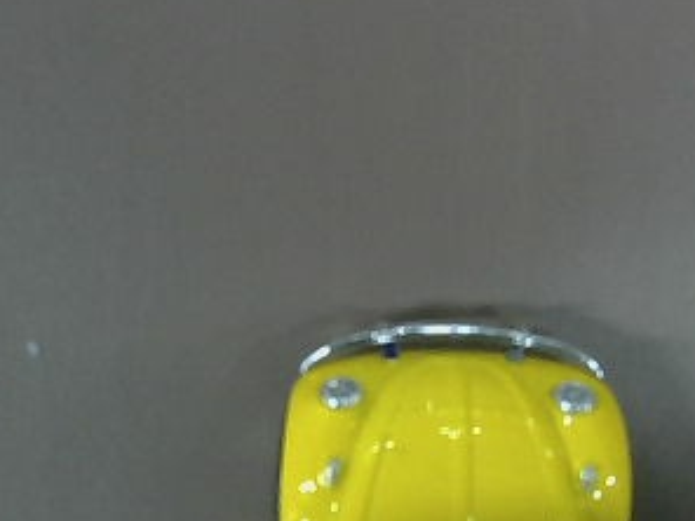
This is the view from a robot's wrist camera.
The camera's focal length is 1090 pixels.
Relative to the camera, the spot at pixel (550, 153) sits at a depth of 166 millimeters.
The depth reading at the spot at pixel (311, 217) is 167 millimeters.
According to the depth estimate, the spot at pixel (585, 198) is 167 millimeters from the camera.
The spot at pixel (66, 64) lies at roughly 165 millimeters from the camera.
